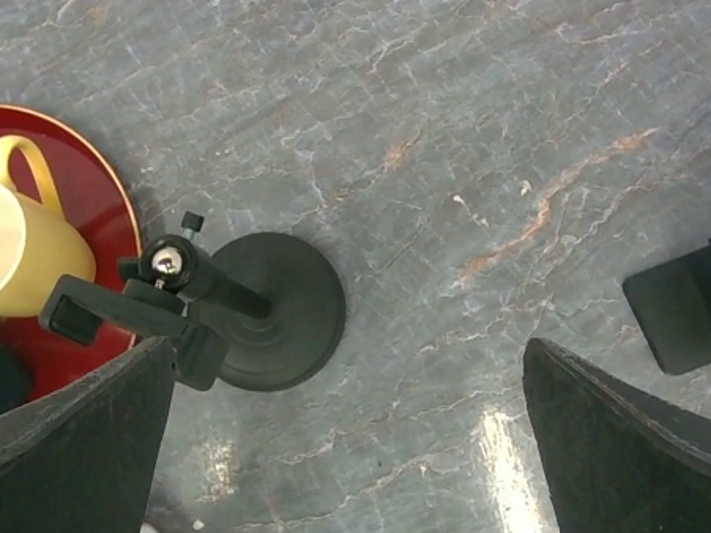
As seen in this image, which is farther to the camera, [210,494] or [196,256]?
[210,494]

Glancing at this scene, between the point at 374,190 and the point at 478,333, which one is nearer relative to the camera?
the point at 478,333

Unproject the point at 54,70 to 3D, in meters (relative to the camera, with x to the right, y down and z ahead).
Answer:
(-0.249, -0.162, 0.505)

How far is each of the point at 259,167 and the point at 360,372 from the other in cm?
17.0

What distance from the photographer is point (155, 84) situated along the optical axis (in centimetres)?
49.0

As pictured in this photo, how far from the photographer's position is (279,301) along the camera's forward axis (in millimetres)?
424

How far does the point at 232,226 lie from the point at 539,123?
0.237 meters

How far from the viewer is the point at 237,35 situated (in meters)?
0.490

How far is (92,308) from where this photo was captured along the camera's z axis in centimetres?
25.9

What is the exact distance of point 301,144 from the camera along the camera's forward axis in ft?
1.523

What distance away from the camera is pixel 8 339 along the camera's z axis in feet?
1.501

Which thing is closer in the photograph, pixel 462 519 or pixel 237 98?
pixel 462 519

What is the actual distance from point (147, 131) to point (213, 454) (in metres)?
0.252

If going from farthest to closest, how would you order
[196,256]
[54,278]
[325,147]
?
[325,147] → [54,278] → [196,256]

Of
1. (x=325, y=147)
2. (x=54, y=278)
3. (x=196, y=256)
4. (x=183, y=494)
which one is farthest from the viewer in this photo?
(x=325, y=147)

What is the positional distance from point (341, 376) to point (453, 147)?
0.183 meters

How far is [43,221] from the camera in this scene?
38.3 centimetres

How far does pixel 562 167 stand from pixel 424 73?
124mm

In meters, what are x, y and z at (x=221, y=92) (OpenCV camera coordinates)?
(-0.105, -0.136, 0.482)

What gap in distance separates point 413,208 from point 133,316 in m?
0.241

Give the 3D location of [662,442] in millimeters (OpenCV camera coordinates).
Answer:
(42, 24, 84)

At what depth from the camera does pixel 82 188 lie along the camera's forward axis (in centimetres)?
47.2

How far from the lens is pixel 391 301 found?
0.432 meters
